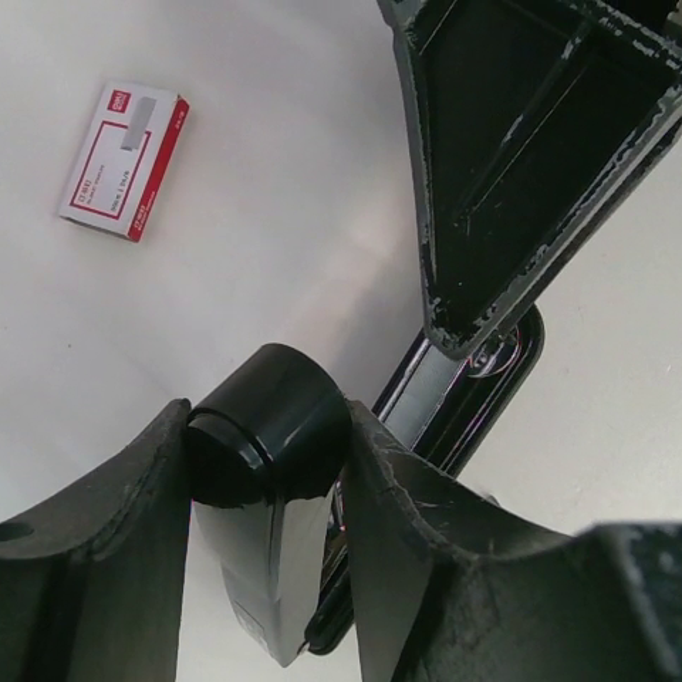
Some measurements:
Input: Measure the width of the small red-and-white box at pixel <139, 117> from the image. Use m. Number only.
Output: 0.041
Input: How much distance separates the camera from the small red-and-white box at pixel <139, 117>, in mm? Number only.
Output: 275
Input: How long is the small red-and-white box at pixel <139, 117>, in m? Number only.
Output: 0.067
